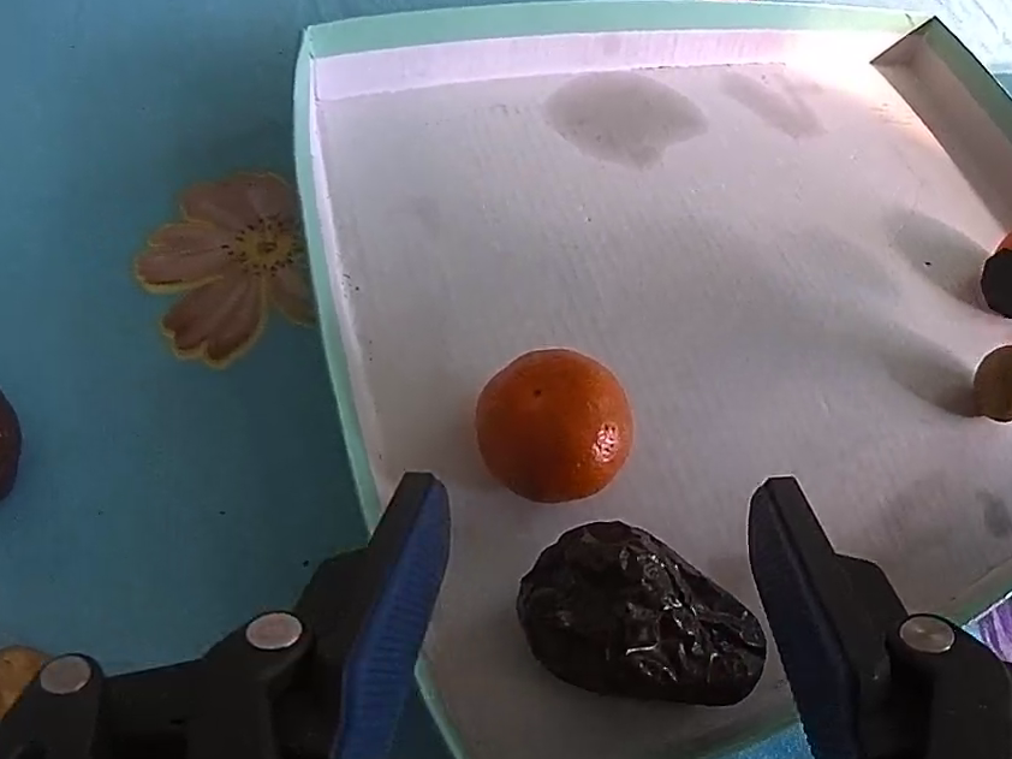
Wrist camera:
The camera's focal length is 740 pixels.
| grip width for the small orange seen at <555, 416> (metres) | 0.035 |
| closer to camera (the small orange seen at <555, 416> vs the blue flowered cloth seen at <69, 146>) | small orange |
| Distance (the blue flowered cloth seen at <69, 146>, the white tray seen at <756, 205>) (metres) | 0.247 |
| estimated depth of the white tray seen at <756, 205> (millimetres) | 251 |
